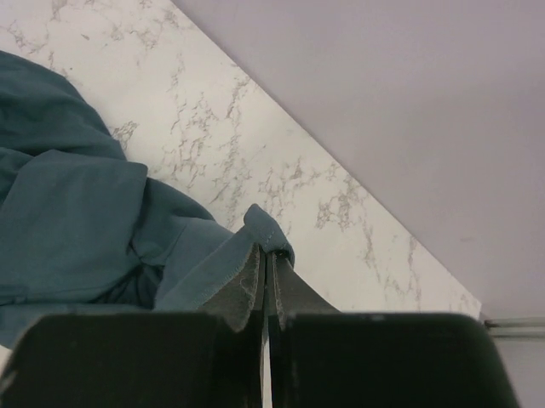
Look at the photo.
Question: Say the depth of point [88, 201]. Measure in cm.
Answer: 36.4

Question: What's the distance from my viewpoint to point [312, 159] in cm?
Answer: 58.3

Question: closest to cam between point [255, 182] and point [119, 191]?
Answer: point [119, 191]

